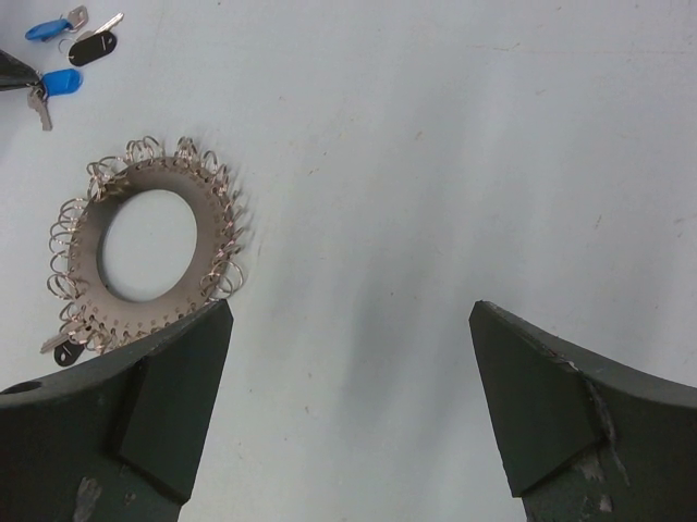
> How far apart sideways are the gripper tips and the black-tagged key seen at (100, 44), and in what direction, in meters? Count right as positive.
-0.220
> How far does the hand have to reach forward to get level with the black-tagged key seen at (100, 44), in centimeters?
30.0
